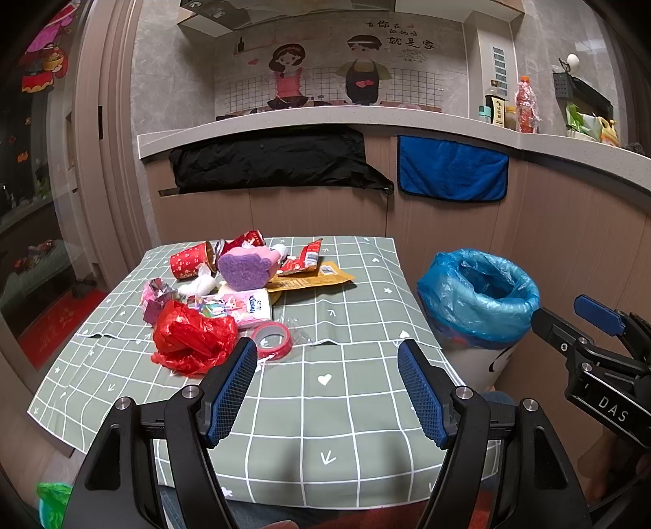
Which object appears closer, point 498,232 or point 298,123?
point 298,123

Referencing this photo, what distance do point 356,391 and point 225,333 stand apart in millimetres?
159

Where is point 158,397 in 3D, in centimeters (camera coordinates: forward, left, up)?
(21.5, 19.3, -14.1)

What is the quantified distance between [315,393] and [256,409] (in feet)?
0.211

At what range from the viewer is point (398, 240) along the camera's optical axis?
0.737 meters

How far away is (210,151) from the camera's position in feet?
2.239

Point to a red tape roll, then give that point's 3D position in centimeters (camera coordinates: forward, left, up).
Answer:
[271,340], at (30.5, 6.9, -8.3)

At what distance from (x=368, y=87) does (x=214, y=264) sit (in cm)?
109.5

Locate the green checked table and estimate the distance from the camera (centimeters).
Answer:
(334, 411), 22.1 centimeters

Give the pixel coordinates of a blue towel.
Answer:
(452,169)

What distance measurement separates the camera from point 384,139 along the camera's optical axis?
1.965 feet

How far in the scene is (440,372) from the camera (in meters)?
0.085

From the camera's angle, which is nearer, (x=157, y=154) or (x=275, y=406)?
(x=275, y=406)

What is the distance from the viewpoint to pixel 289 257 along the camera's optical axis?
1.619 feet

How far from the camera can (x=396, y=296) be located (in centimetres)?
38.7

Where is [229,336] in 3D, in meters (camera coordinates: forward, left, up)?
(0.268, 0.111, -0.071)

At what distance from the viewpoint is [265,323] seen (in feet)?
1.039

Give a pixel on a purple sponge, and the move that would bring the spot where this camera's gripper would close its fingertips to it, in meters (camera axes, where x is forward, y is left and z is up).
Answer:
(244,267), offset (0.213, 0.115, 0.046)

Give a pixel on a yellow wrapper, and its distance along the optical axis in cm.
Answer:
(313,279), 40.7 cm

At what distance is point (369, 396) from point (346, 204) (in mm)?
582

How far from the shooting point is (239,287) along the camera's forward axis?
36.7 centimetres

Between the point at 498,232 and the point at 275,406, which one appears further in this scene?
the point at 498,232

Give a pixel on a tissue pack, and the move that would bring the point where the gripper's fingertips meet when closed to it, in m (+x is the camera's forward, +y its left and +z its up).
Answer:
[244, 307], offset (0.196, 0.110, -0.010)
